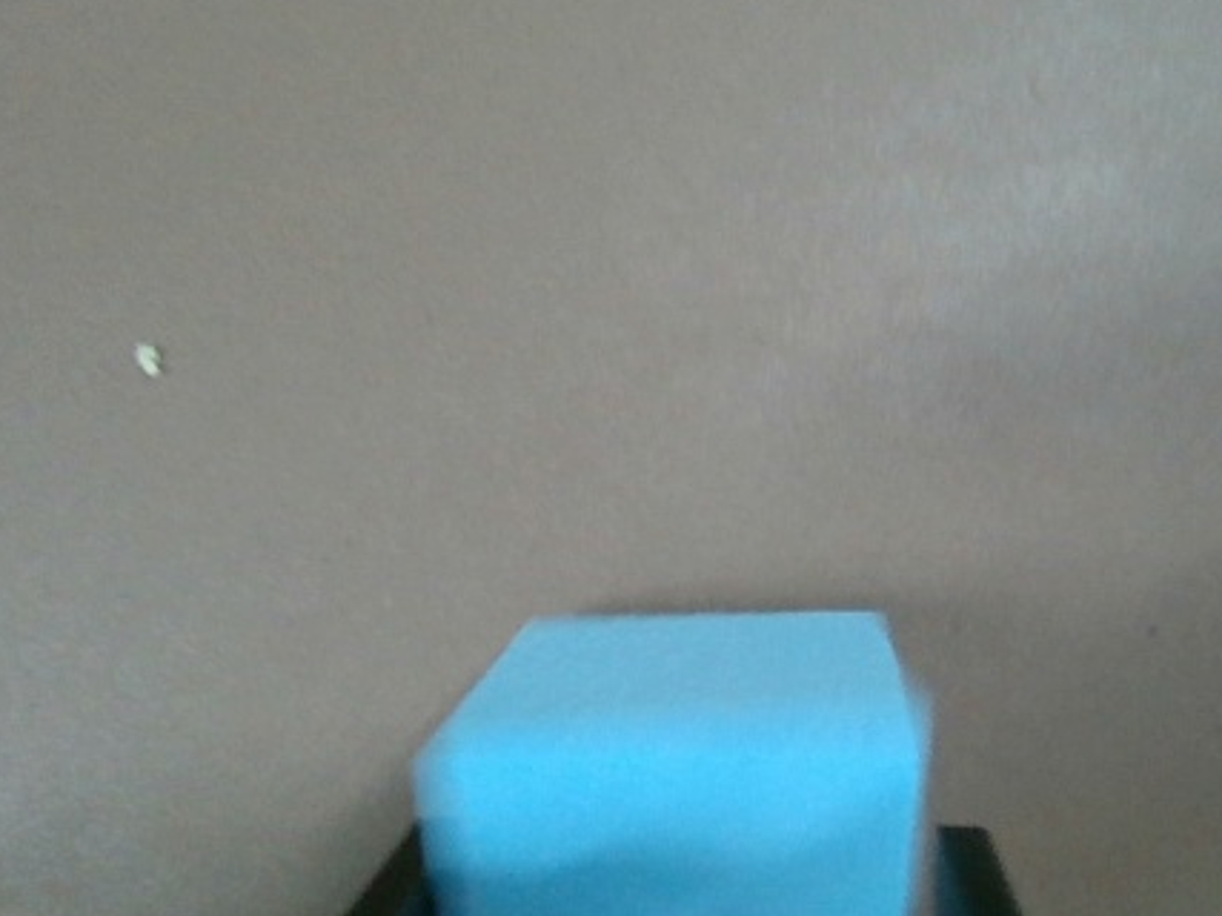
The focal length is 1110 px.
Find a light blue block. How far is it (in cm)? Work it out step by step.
Location: (668, 805)
Edge pixels: (436, 891), (911, 891)
Apparent size = 911 − 436 = 475 px
Real size ≈ 6.1 cm
Distance = focal length × real size / apparent size = 1110 × 6.1 / 475 = 14.3 cm
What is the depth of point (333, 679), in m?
0.208
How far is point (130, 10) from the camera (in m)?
0.217
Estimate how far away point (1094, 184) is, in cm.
22.9
